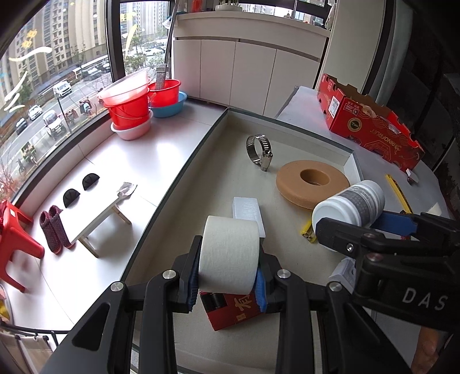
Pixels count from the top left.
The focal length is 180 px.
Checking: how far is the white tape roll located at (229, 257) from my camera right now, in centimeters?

About 8 cm

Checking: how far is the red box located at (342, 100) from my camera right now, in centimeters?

About 25 cm

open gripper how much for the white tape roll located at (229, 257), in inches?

About 1 in

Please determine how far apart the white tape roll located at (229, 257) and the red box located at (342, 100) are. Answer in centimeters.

About 36 cm

